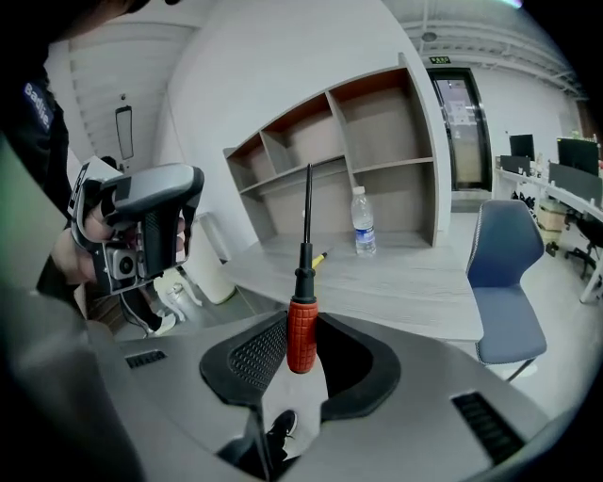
Query: Which sits in front relative to the camera, the surface at 332,140 or the surface at 308,296?
Result: The surface at 308,296.
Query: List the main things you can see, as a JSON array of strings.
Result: ["screwdriver with a red and black handle", "plastic water bottle", "desk", "shelf unit", "blue-grey chair", "handheld device with a camera", "monitors", "door", "ceiling light"]
Query: Is the screwdriver located at 301,331 located more distant from the camera compared to the surface at 385,198? True or false?
Result: False.
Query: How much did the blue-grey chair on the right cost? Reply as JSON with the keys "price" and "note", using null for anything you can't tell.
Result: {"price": null, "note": "The price of the chair can't be told from the photo."}
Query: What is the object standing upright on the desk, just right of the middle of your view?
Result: A clear plastic water bottle
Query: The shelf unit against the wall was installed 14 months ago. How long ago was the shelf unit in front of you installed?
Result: 14 months ago
Query: Is the separation between the surface at 363,269 and the camera under 930 millimeters? True or false?
Result: True.
